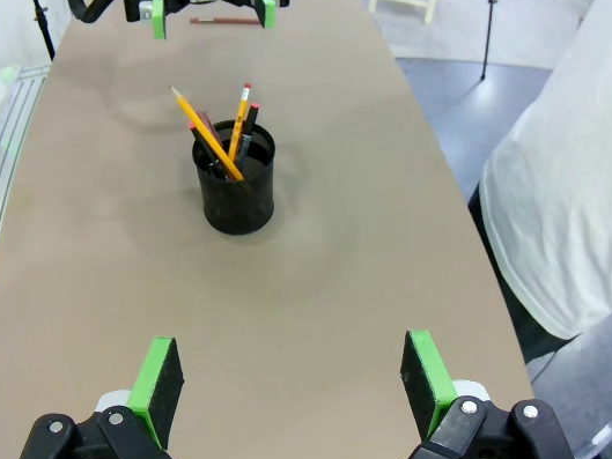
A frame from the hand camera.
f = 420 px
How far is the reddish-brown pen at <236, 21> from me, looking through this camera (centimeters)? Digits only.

69.7

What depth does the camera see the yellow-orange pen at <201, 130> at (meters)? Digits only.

0.388

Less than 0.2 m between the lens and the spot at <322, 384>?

no

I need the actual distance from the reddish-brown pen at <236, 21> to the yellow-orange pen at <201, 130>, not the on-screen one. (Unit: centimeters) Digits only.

42.2

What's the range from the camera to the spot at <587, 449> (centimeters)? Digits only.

111.2

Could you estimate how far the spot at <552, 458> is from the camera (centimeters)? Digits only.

7.2

